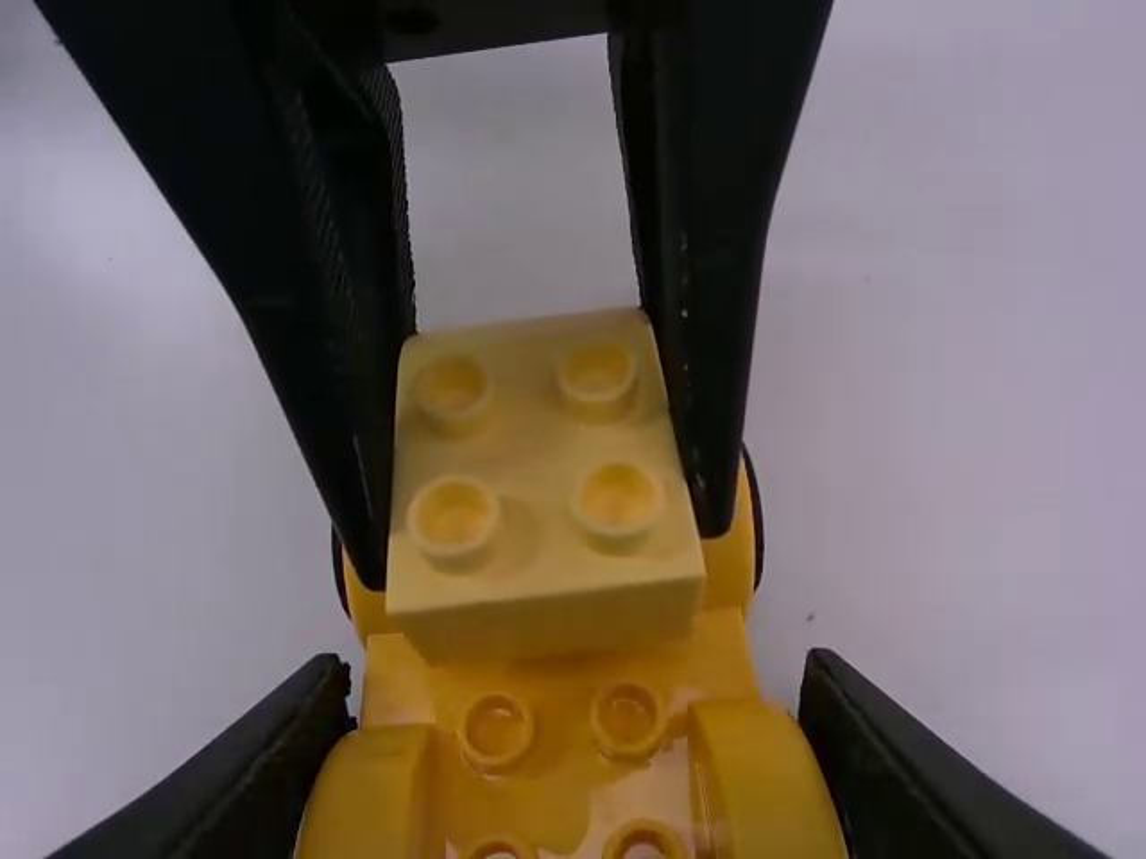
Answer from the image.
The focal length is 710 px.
[request] What gripper opening do I need for the block seen at column 547, row 541?
a. 1.3 in
b. 4.7 in
c. 2.4 in
[reply] a
[request] Compute the depth of the block seen at column 547, row 541 in camera coordinates.
a. 1.8 in
b. 2.9 in
c. 1.1 in
[reply] b
